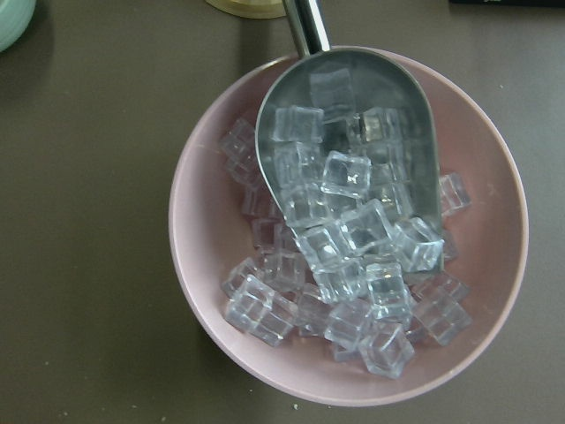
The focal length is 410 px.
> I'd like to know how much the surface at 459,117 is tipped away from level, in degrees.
80
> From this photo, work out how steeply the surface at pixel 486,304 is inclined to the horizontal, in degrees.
80
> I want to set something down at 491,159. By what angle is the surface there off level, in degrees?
81
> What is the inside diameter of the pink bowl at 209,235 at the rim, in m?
0.19
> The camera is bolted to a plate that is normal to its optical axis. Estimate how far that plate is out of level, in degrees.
8
